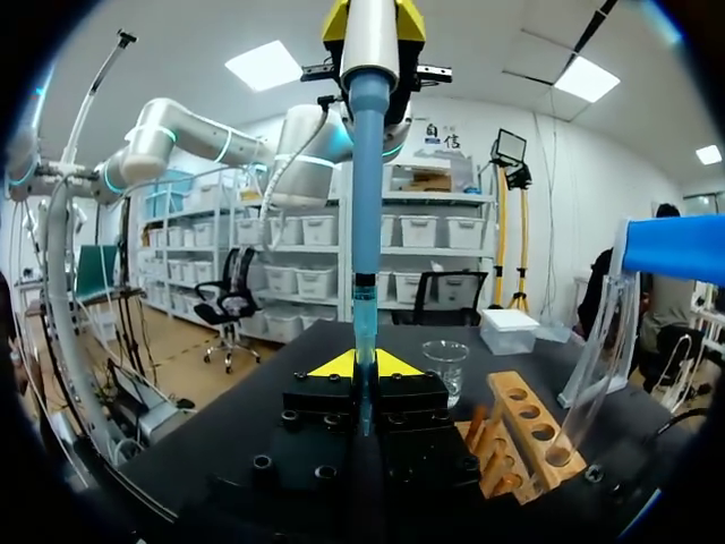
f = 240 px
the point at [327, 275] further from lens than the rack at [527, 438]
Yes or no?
yes
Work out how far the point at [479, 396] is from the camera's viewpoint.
0.29 metres
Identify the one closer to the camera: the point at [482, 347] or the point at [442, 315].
the point at [482, 347]
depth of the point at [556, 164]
1.85 metres
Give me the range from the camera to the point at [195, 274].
2.21 metres
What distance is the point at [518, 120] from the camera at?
1.89 metres
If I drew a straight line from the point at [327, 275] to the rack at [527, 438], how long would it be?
1.81 metres
